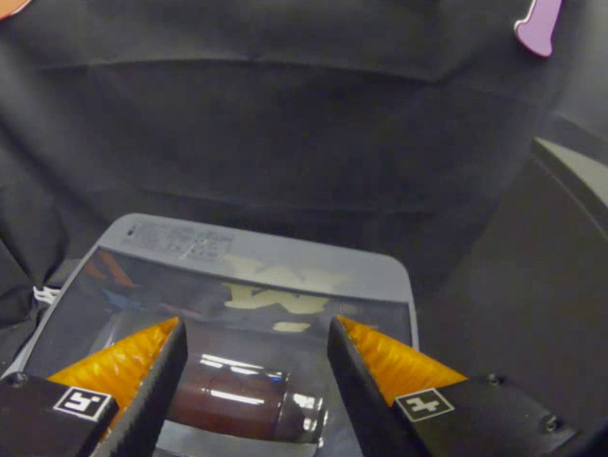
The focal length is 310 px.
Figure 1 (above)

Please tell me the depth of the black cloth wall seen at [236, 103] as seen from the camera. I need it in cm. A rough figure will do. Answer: 30
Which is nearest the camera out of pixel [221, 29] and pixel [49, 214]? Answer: pixel [221, 29]
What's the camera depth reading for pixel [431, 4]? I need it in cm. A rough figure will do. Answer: 20
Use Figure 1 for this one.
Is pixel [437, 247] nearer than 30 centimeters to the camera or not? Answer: no
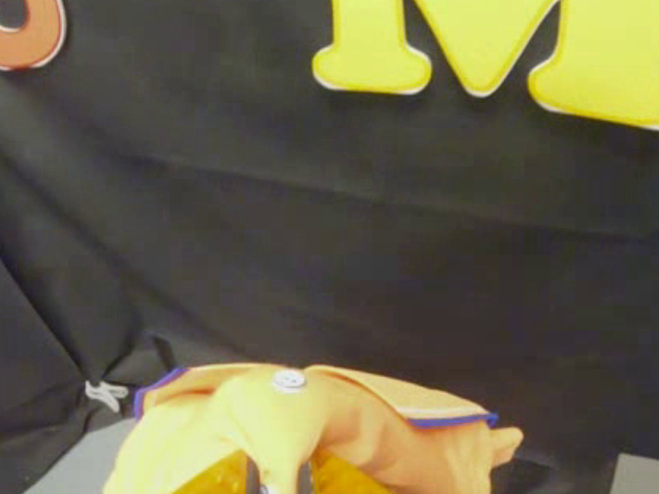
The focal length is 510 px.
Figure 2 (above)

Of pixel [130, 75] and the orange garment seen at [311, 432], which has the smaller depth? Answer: orange garment seen at [311, 432]
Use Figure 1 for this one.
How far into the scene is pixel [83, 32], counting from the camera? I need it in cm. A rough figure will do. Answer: 21
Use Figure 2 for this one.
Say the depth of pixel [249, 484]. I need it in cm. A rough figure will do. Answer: 11
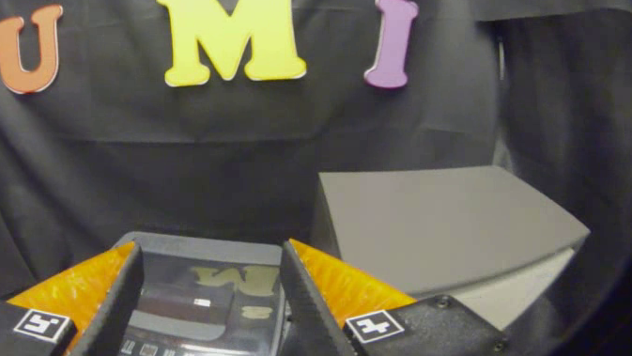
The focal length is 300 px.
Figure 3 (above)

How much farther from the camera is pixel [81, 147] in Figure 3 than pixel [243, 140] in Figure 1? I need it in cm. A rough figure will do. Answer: 20
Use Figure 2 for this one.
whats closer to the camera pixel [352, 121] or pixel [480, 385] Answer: pixel [352, 121]
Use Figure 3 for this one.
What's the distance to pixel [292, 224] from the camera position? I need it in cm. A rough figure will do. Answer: 70
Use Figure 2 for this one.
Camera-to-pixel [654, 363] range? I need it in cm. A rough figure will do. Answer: 61
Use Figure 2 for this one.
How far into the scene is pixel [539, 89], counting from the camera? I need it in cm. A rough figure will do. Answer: 42
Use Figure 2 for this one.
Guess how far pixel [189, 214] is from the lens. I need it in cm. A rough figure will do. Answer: 73
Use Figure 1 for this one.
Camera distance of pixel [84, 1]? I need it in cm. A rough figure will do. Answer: 17
